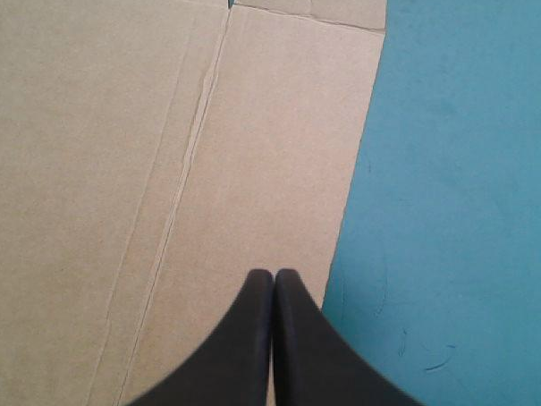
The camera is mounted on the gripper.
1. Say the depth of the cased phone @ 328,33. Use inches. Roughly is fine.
I can't tell, because I don't see any cased phone.
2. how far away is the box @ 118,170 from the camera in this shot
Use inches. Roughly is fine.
Roughly 11 inches.
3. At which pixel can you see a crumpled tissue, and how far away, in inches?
The camera can't see the crumpled tissue from here.
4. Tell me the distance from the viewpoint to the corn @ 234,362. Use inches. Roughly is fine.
I can't find the corn in this picture.
